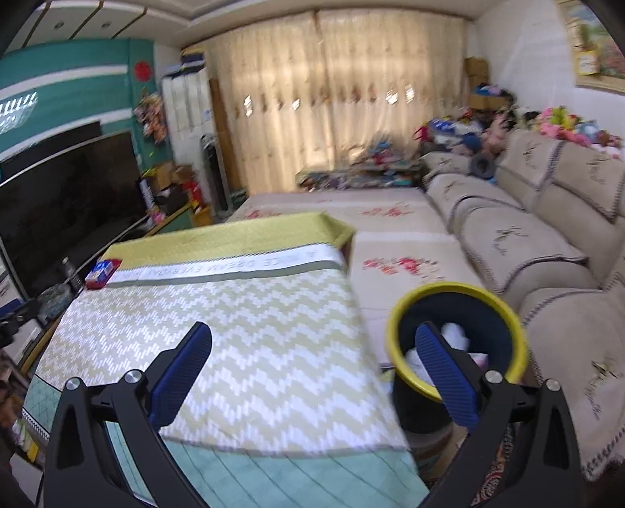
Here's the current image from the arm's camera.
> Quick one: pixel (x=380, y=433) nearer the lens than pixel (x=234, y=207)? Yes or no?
Yes
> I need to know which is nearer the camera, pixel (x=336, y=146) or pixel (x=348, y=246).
pixel (x=348, y=246)
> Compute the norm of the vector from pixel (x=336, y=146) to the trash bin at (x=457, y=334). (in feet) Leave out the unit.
9.0
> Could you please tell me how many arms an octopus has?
An octopus has eight arms.
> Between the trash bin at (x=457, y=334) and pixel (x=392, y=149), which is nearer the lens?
trash bin at (x=457, y=334)
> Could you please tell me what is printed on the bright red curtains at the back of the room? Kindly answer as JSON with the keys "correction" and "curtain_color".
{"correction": "The curtains are not bright red; they are a pale beige or cream with a small repeated pattern.", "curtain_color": "beige"}
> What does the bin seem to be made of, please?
It seems to be made of plastic.
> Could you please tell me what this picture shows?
It shows a cluttered living room with a cloth-covered table, a sofa, a large television, closed curtains and a bin, with two gripper fingers in the foreground.
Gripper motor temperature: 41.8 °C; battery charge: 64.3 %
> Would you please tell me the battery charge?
The battery charge is 64.3 %.
